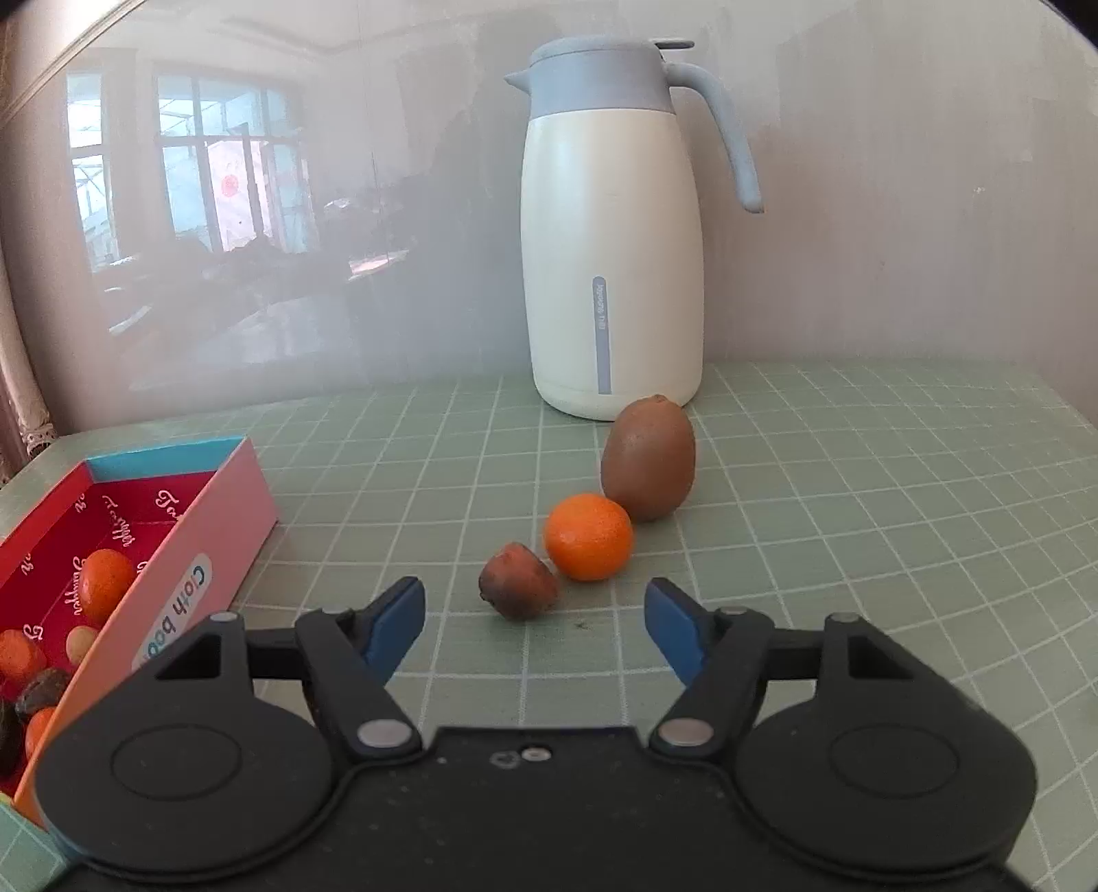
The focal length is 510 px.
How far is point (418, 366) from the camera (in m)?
0.468
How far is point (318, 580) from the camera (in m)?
0.237
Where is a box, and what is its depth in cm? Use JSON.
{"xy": [192, 512], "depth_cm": 19.6}
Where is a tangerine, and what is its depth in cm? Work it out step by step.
Pixel: (589, 531)
Endpoints: (543, 537), (633, 537)
Size in the image = 633 - 543 = 90 px
Physical size ≈ 3.8 cm
Depth = focal length * physical size / size in the image = 510 * 3.8 / 90 = 21.5 cm
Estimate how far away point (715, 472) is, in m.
0.283
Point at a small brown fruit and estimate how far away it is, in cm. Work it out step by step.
Pixel: (516, 583)
Endpoints: (491, 558), (543, 611)
Size in the image = sqrt((543 - 491)^2 + (611 - 558)^2) = 74 px
Physical size ≈ 2.9 cm
Depth = focal length * physical size / size in the image = 510 * 2.9 / 74 = 20.0 cm
